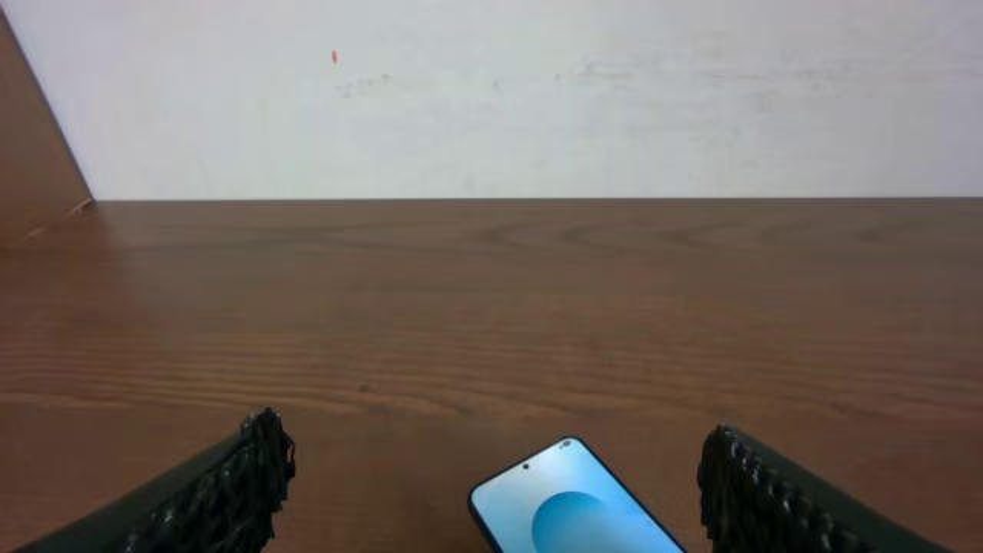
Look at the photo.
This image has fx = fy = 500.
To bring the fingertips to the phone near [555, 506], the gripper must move 3.1 centimeters to the right, 14.4 centimeters down and 10.5 centimeters forward.
